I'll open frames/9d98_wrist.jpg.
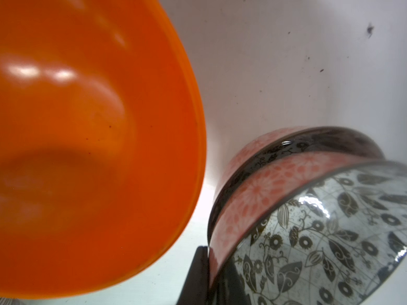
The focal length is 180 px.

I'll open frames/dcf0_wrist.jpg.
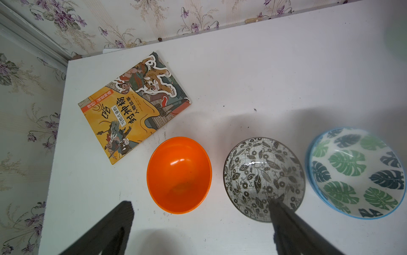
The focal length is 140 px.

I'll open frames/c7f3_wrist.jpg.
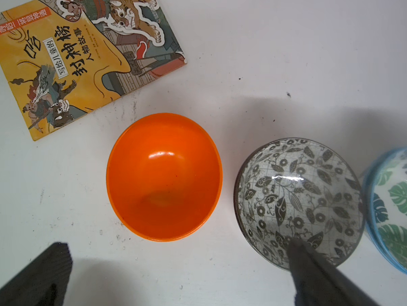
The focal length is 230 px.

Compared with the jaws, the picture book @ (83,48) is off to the left.
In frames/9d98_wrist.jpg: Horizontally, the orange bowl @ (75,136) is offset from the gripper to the left.
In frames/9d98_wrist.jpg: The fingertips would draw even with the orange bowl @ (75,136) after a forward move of 2.7 centimeters.
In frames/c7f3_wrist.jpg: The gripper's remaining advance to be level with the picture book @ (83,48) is 26.6 centimeters.
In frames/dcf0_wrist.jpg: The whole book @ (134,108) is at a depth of 35.3 centimeters.
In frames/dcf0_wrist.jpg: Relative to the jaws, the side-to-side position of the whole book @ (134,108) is 16.4 centimeters left.
